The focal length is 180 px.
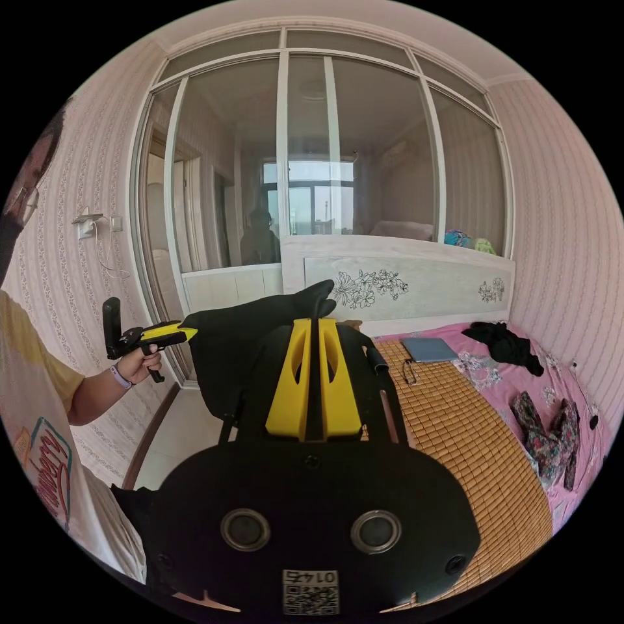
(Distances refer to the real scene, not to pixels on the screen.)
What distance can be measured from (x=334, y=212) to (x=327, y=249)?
8.39 inches

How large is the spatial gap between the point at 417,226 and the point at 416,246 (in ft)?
0.557

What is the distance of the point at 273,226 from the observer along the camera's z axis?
803mm

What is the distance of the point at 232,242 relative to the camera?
83.8cm

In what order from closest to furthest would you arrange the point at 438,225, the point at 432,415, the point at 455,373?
the point at 432,415 → the point at 455,373 → the point at 438,225

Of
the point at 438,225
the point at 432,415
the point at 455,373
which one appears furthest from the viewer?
the point at 438,225

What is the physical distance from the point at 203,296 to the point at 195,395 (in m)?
0.900

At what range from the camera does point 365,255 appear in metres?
0.766

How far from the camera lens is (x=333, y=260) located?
0.760 m

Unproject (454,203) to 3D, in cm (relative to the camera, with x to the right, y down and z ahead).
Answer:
(87.2, -71.0, 78.2)

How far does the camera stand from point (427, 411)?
48.9cm

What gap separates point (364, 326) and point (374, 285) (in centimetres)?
20.6

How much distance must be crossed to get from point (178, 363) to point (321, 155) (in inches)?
68.31

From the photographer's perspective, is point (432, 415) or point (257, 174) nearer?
point (432, 415)

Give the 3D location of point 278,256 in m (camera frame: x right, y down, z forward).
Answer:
(-0.167, -0.309, 0.866)

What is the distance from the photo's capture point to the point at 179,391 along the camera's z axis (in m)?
1.260

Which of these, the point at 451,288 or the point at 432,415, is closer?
the point at 432,415

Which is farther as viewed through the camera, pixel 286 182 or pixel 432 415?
pixel 286 182

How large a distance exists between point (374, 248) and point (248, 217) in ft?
2.038

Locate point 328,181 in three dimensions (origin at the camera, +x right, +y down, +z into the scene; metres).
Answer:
(0.076, -0.642, 0.711)

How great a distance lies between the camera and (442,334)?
88.3 centimetres

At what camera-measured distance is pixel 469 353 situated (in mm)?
729

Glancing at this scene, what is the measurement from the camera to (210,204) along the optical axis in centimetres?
73.8
